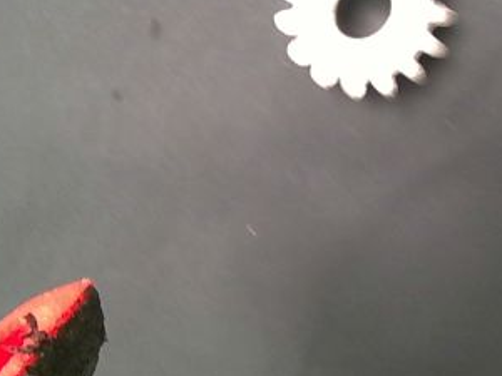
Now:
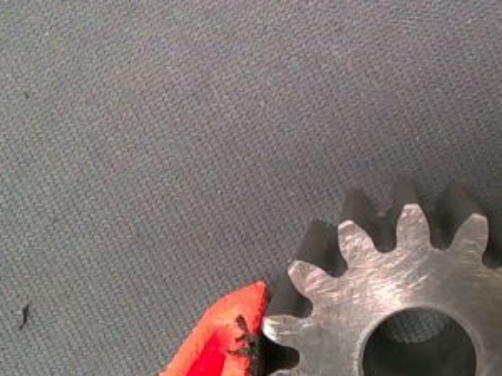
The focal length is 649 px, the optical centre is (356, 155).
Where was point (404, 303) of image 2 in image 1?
out of view
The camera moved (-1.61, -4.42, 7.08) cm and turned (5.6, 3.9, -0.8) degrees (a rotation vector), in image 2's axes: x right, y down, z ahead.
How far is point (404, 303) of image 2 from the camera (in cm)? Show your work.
In image 1: out of view, so can't triangulate
Estimated depth ≈ 8.0 cm
